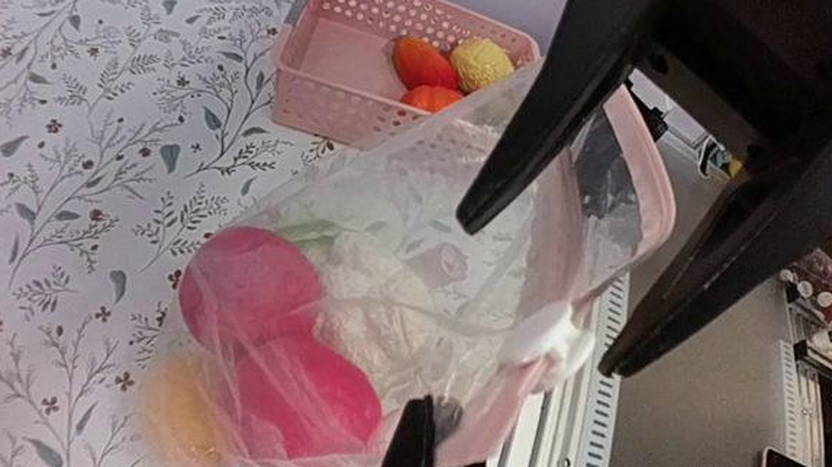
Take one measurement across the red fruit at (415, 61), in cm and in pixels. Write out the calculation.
Physical span ≈ 6.5 cm
Endpoints: (394, 61), (448, 63)
Apparent span = √((448 - 394)² + (63 - 61)²) = 54 px
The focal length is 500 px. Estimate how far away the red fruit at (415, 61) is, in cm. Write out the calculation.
Depth = focal length · physical span / apparent span = 500 · 6.5 / 54 = 60.2 cm
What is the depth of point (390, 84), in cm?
57.5
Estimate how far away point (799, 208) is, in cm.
7.3
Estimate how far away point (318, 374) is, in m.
0.213
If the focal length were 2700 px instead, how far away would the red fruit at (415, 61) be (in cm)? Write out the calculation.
Depth = focal length · physical span / apparent span = 2700 · 6.5 / 54 = 325.0 cm
